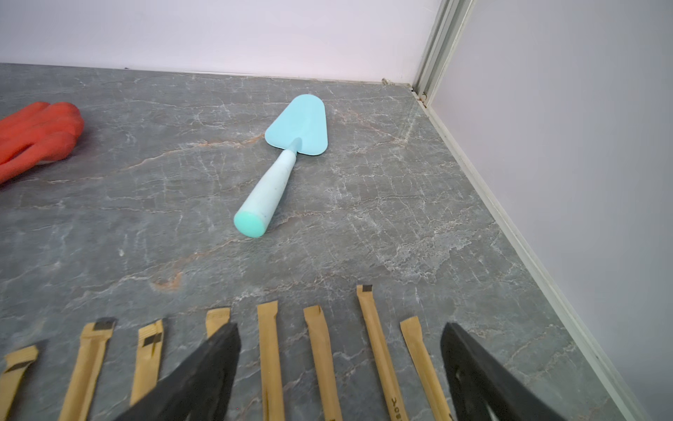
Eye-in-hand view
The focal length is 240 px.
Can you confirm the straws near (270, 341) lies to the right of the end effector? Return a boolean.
false
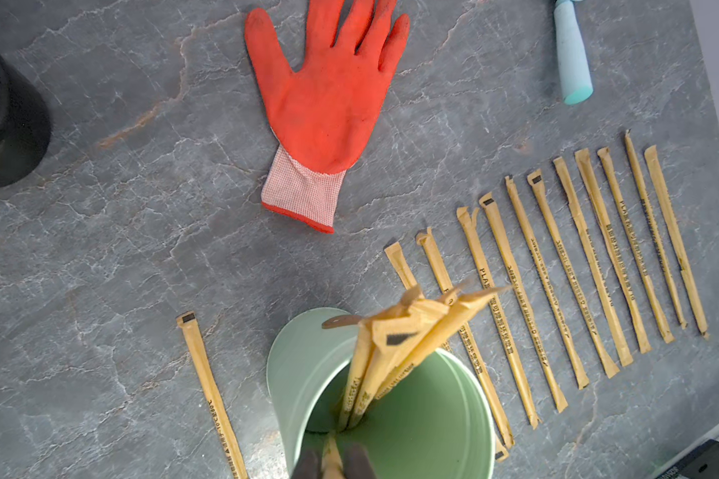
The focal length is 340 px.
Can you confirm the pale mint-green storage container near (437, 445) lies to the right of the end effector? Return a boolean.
true
